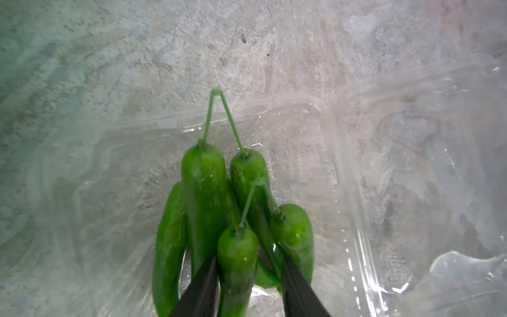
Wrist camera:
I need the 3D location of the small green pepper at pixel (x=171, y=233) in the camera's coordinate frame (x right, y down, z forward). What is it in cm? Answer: (-4.2, 3.7, 9.5)
